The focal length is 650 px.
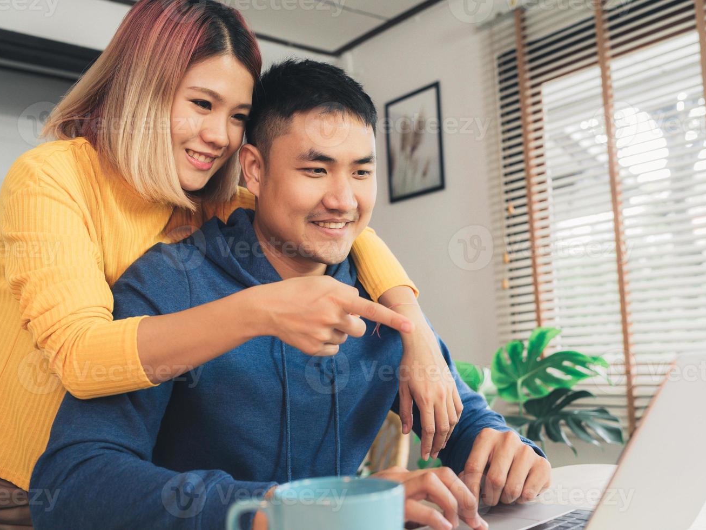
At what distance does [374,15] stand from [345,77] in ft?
7.71

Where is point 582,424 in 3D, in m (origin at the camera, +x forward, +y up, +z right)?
(2.22, -0.54, 0.78)

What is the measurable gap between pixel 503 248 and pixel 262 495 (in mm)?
2326

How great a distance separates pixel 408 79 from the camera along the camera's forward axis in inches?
131

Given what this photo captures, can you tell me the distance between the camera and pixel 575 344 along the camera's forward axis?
255 cm

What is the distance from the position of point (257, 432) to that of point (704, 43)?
2.06m

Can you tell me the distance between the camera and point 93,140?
1111 millimetres

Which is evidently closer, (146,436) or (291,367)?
(146,436)

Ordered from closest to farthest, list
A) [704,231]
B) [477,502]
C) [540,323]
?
1. [477,502]
2. [704,231]
3. [540,323]

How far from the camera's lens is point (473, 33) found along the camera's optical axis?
2981 millimetres

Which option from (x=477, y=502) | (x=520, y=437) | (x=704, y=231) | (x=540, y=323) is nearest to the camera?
(x=477, y=502)

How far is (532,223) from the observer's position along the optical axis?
268 centimetres

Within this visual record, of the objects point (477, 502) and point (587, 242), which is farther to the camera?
point (587, 242)

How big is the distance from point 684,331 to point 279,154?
5.65 feet

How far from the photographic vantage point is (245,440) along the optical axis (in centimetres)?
96

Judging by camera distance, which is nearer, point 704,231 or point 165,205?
point 165,205

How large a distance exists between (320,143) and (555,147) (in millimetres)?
1798

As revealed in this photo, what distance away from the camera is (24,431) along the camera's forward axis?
3.23ft

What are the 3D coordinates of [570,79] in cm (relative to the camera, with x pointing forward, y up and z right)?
(263, 75, 88)

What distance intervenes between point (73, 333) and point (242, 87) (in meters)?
0.57

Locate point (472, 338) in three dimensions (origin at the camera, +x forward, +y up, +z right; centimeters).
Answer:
(295, -33, 54)

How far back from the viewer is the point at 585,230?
252cm

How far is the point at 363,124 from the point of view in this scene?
1130 millimetres
